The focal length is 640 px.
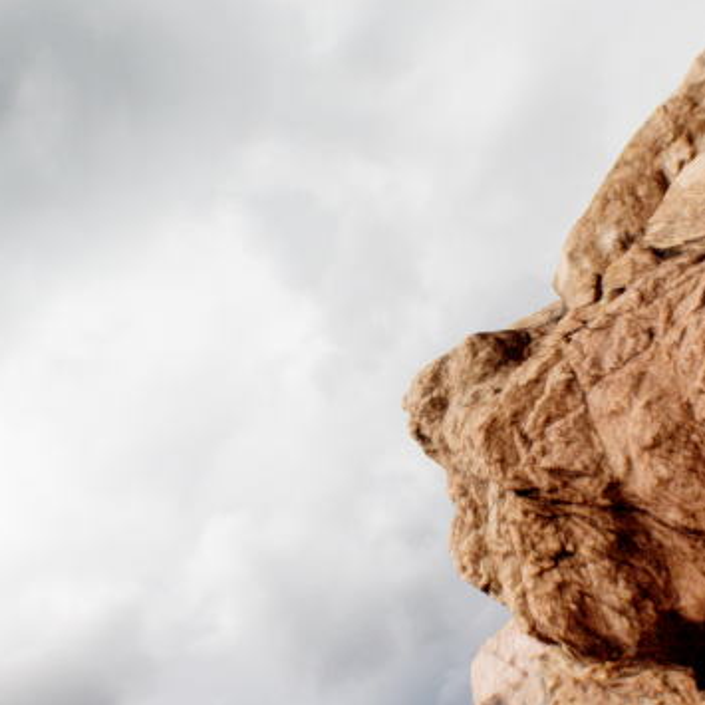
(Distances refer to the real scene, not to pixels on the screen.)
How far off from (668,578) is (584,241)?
19.7 m

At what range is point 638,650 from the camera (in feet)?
82.9

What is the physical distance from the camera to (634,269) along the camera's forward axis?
32.9m

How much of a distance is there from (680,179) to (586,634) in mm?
21557

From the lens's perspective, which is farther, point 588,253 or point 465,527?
point 588,253

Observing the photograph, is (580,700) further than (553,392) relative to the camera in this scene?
Yes

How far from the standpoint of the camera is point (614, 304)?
26234mm

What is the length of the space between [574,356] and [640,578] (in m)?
8.89

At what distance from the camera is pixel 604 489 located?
2431 centimetres

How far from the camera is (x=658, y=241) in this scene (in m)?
28.6

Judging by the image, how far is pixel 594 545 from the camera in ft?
82.2

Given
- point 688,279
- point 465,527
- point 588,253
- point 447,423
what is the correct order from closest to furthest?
point 688,279 < point 465,527 < point 588,253 < point 447,423

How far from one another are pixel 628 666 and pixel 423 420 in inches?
1641

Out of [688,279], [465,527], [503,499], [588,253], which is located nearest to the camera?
[688,279]

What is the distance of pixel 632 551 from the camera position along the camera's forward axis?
24.3 m

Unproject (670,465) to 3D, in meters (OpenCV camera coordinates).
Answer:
(11.32, 3.92, 22.34)

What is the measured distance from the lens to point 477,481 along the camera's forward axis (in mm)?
32404

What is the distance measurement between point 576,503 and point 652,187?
1863 centimetres

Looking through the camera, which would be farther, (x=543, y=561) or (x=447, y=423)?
(x=447, y=423)

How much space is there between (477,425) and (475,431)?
34cm

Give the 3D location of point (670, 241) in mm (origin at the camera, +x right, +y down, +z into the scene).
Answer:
(14100, -4853, 27682)

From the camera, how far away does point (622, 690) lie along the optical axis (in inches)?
2571

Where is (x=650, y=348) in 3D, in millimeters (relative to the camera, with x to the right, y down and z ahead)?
(11498, -173, 24095)
